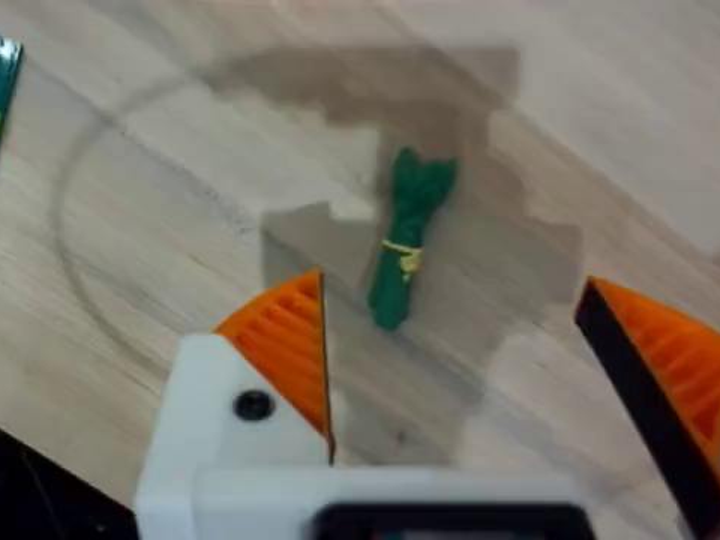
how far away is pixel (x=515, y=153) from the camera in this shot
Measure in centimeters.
~31.6 cm
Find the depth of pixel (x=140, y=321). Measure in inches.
~13.3 in
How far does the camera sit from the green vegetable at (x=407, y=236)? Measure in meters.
~0.305 m
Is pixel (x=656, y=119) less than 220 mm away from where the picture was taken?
No
